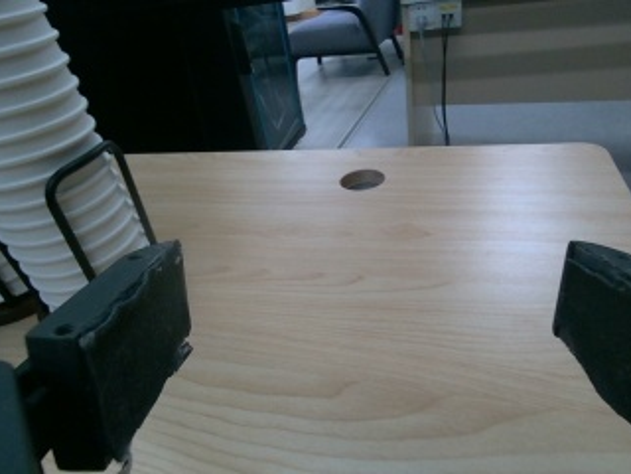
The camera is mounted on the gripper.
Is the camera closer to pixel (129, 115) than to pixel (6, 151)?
no
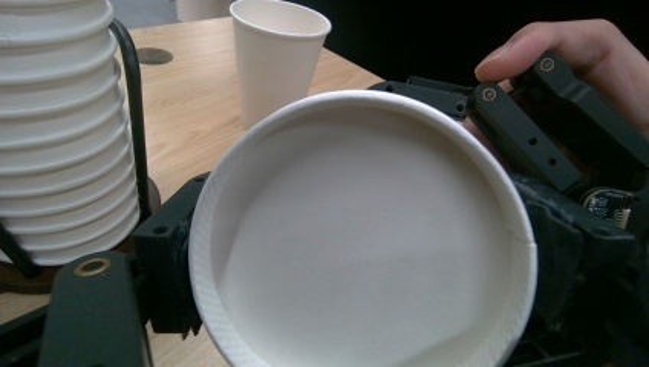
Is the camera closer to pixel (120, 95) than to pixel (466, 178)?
no
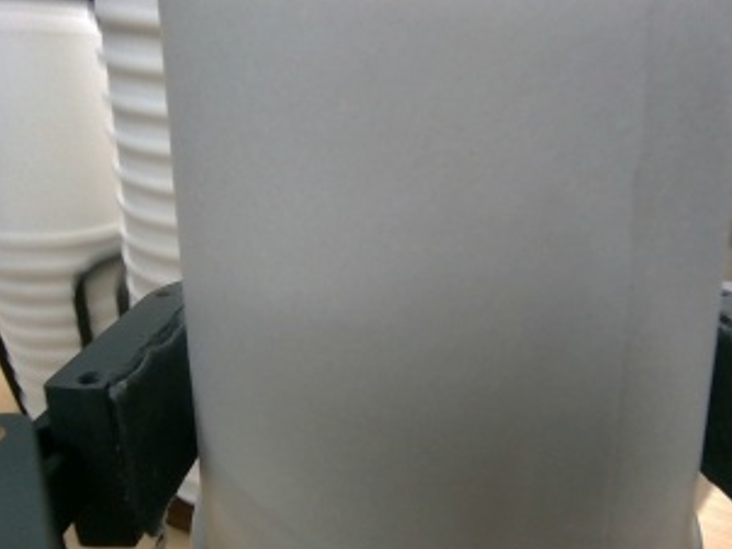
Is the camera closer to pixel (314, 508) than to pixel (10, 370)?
yes
